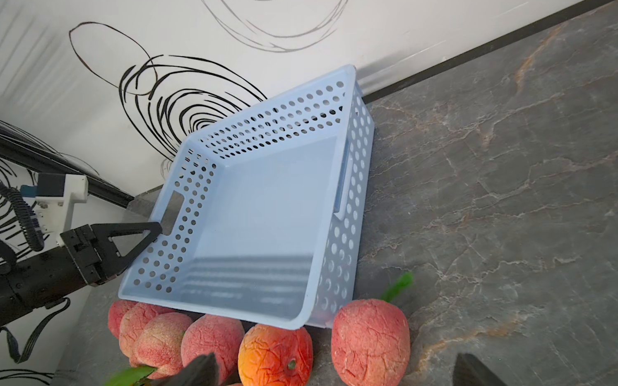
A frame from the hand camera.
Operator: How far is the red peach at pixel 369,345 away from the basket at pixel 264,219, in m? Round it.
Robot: Estimated: 0.25 metres.
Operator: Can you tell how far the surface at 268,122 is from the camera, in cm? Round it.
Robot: Approximately 41 centimetres.
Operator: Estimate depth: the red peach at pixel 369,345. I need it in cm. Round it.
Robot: 19 centimetres from the camera.
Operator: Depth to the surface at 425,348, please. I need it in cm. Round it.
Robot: Somewhere near 21 centimetres.
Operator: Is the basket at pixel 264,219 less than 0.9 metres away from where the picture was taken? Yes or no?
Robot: Yes
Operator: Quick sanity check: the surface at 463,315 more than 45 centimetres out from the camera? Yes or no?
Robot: No
